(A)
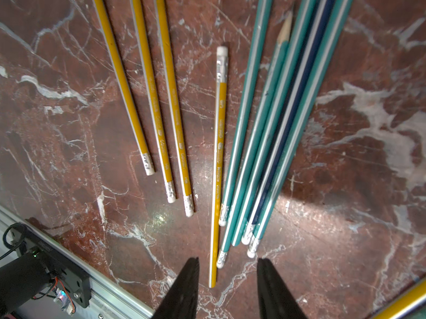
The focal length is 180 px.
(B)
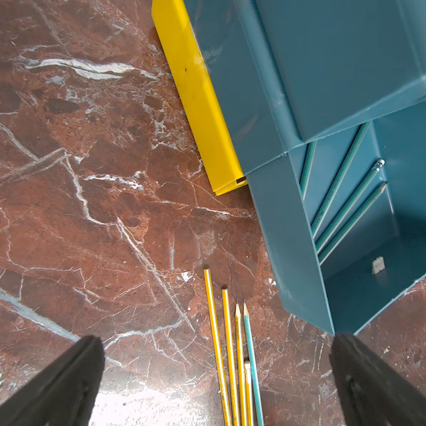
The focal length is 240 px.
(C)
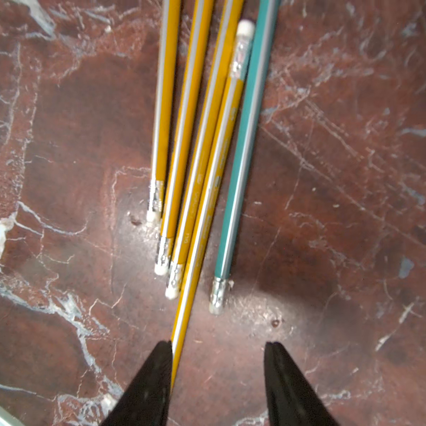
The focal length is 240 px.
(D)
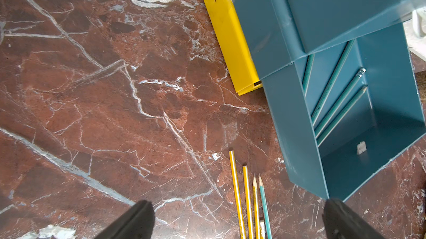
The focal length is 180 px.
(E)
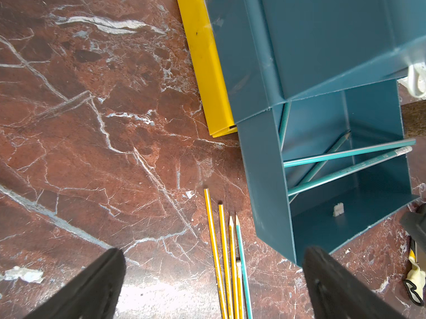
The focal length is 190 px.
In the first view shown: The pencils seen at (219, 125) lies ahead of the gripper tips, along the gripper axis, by 6.1 centimetres.
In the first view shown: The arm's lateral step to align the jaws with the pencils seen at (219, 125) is 0.7 centimetres to the left.
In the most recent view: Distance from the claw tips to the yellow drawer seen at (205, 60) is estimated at 19.2 centimetres.
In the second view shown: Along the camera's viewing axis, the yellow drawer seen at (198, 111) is 23.4 centimetres out.
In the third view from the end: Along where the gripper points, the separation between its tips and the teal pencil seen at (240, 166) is 4.1 centimetres.
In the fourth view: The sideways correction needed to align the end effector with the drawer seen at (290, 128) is 5.4 centimetres to the right.
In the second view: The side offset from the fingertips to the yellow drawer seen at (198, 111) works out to 1.7 centimetres to the left.
